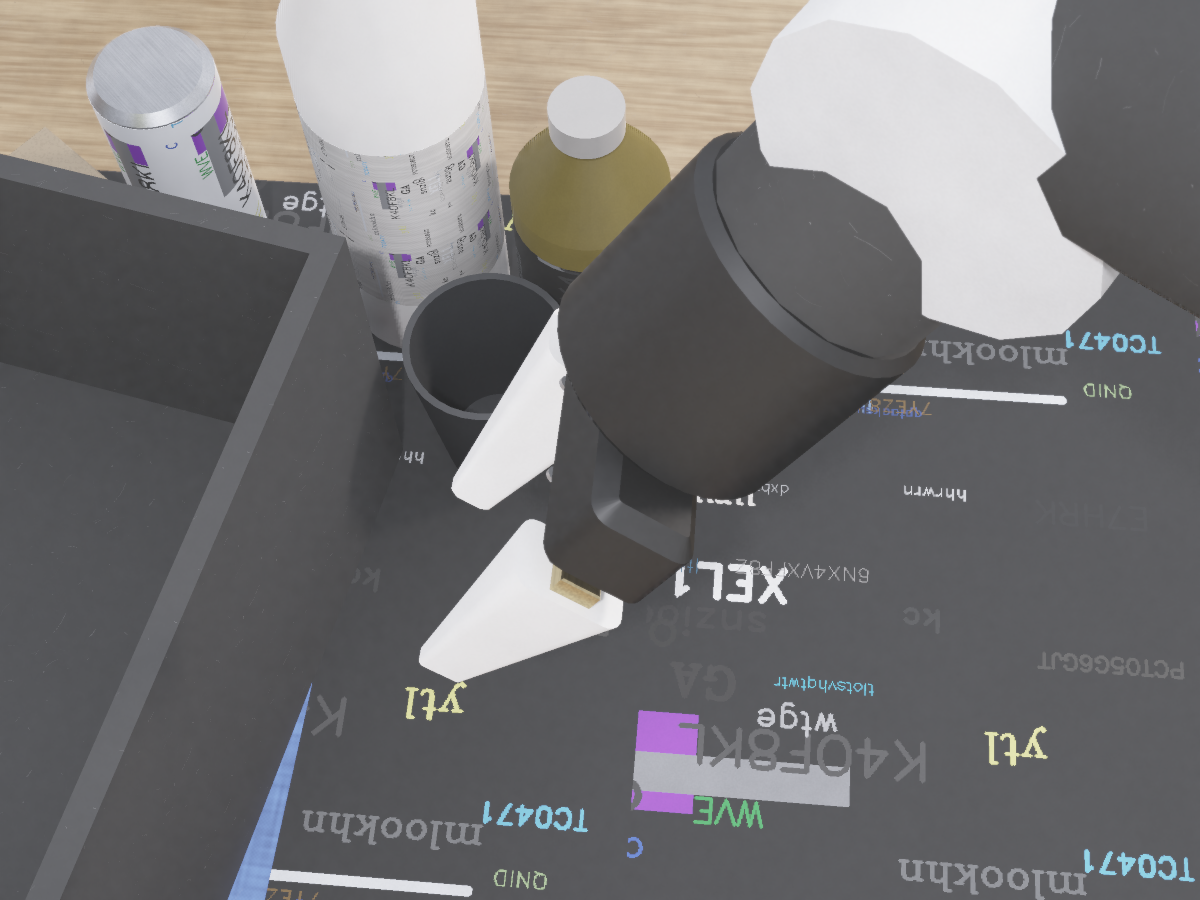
Prompt: Guess how far the can located at (171, 118) is from the lens. Measure in cm.
Response: about 71.3 cm

Prompt: Is the point at (426, 193) out past 40 cm from the camera?
Response: yes

Prompt: For this photo, is the point at (374, 473) or the point at (1006, 24) closer to the camera?
Response: the point at (1006, 24)

Prompt: camera to the point at (45, 43) distance pls
Measure in cm.
Response: about 177.6 cm

Prompt: Judging from the image, how far is the point at (374, 473) from the can located at (171, 118) (cm)?
Response: about 16.9 cm

Prompt: I want the depth gap: how far behind the point at (767, 373) is the point at (461, 883) (cm)?
Response: about 30.0 cm

